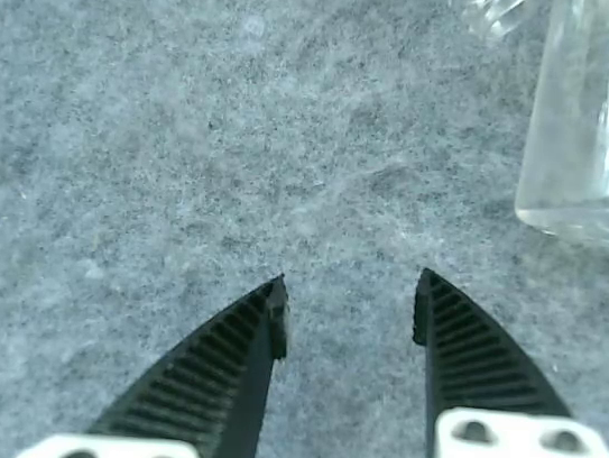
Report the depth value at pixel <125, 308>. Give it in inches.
5.8 inches
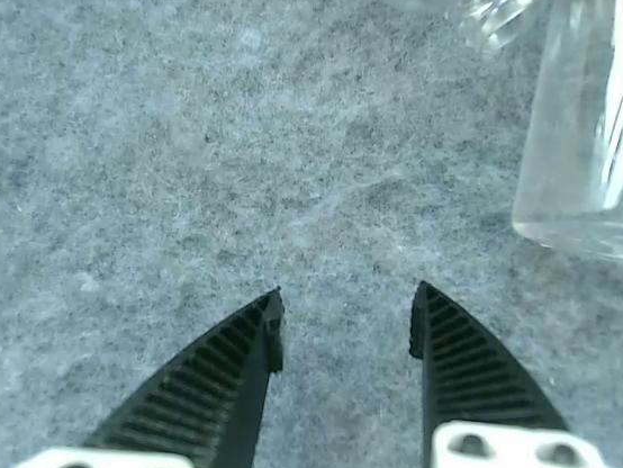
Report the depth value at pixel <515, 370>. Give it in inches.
3.7 inches
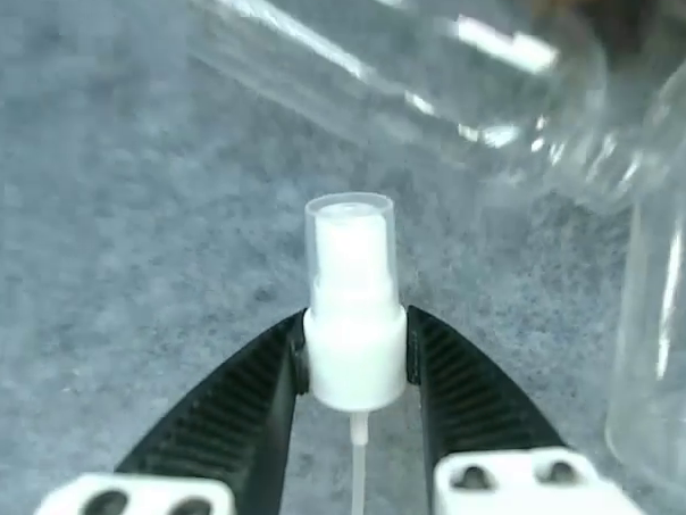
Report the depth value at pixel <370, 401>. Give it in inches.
4.8 inches
